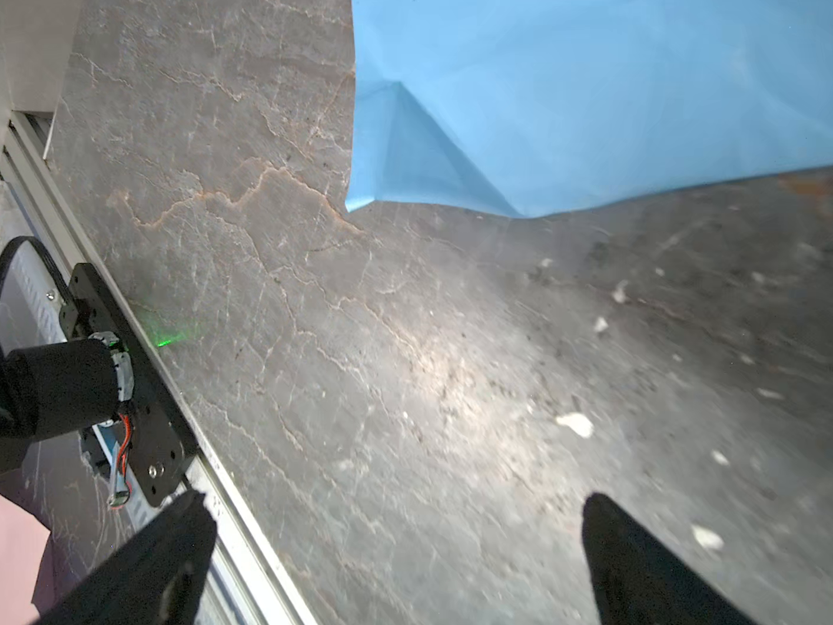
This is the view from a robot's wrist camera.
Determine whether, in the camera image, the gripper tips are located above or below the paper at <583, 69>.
below
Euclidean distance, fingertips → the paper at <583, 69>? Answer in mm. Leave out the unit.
157
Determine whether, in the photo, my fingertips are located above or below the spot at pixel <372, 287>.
below
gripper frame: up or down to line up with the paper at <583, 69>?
up
